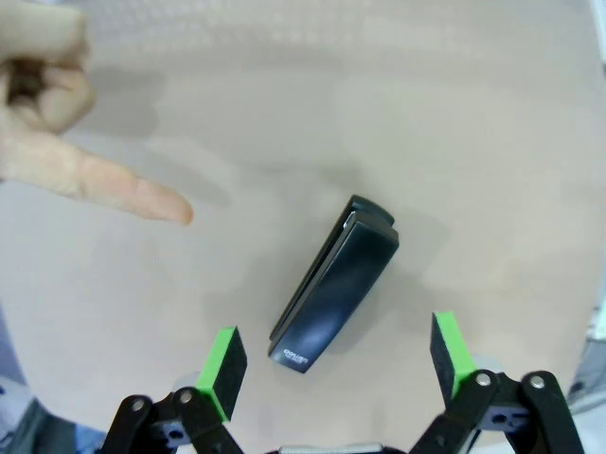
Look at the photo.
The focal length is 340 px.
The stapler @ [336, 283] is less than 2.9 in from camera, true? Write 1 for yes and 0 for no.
0
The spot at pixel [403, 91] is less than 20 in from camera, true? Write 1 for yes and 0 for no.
1
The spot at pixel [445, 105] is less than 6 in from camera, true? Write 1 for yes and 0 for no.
0
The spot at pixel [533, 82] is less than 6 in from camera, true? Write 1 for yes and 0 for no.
0
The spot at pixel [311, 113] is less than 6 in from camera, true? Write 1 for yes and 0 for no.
0
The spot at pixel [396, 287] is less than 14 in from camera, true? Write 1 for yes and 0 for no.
1
